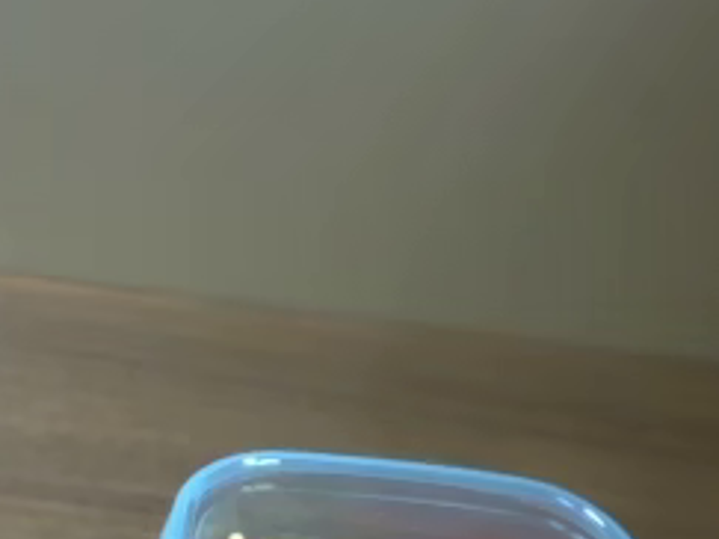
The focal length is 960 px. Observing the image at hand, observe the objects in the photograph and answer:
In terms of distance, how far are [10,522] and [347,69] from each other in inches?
13.00

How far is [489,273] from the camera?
646 mm

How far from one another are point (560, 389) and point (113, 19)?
0.349 meters

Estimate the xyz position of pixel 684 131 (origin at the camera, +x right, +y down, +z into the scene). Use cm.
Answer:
(20.6, -8.6, 62.3)

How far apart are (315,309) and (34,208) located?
7.53 inches

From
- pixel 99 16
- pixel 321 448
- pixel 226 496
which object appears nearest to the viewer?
pixel 226 496

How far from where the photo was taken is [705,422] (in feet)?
1.964

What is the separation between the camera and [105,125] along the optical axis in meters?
0.583

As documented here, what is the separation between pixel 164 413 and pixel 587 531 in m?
0.236

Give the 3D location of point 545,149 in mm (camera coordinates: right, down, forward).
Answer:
(117, -75, 617)

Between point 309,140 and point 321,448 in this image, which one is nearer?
point 321,448

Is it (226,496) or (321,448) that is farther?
(321,448)

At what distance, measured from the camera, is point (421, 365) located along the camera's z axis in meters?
0.595

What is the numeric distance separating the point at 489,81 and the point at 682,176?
145 mm

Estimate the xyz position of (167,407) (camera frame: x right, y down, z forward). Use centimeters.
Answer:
(-10.1, 7.2, 49.5)

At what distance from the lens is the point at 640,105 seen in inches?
24.13

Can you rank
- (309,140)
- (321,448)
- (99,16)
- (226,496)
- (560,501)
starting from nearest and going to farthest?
(226,496)
(560,501)
(321,448)
(99,16)
(309,140)

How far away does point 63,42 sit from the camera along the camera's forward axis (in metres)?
0.563

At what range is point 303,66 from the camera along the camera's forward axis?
0.582m

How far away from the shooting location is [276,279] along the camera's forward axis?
63.2 centimetres

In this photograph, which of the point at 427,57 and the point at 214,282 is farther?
the point at 214,282

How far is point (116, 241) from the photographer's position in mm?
611

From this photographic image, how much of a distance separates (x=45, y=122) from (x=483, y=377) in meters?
0.309
